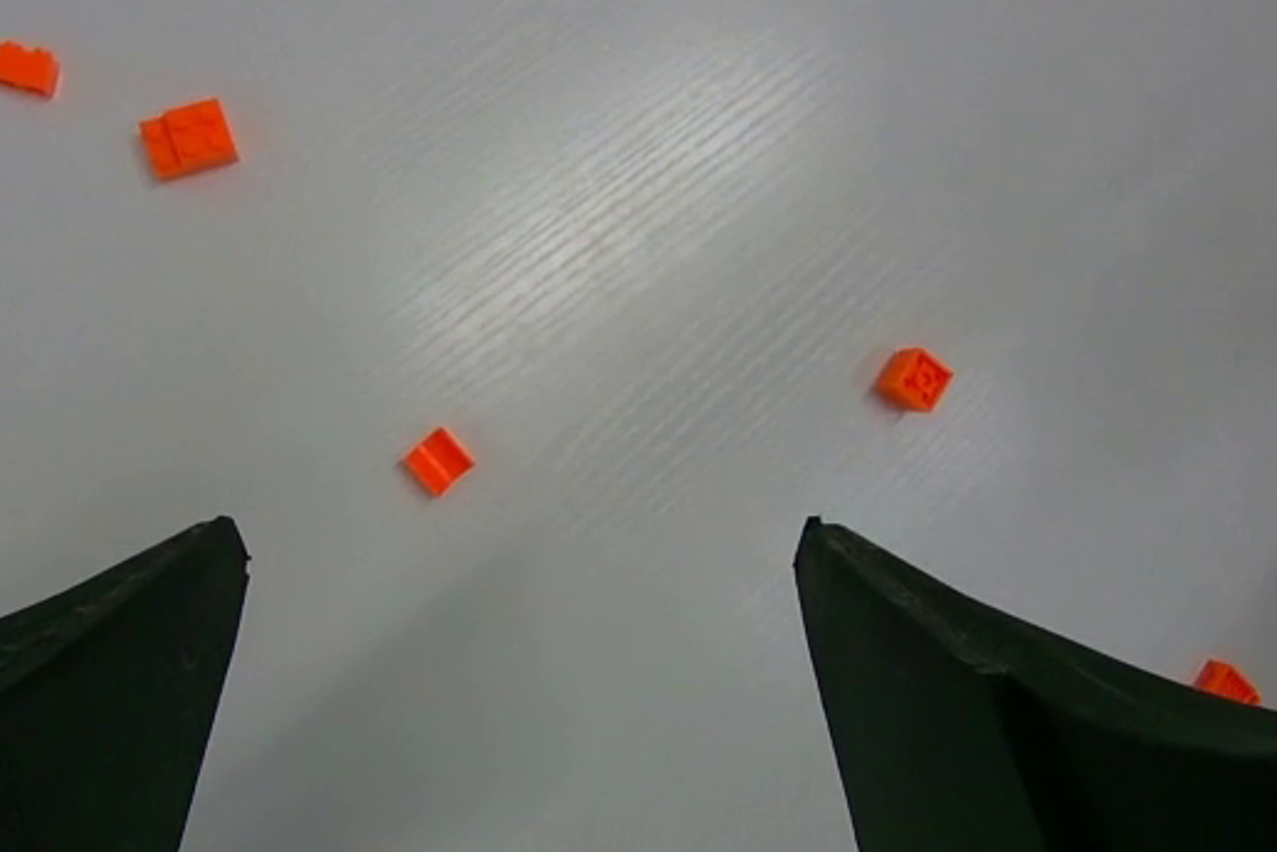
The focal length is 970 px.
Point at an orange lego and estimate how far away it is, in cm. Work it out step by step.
Position in the image: (186, 142)
Edge pixels: (149, 152), (229, 128)
Apparent size = sqrt((229 - 149)^2 + (152 - 128)^2) = 84 px
Actual size ≈ 2.5 cm
Depth = focal length * actual size / apparent size = 970 * 2.5 / 84 = 28.9 cm
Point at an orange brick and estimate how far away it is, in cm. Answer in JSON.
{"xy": [20, 67], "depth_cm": 27.1}
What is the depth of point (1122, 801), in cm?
6.5
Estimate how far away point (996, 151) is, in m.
0.338
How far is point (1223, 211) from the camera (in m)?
0.356
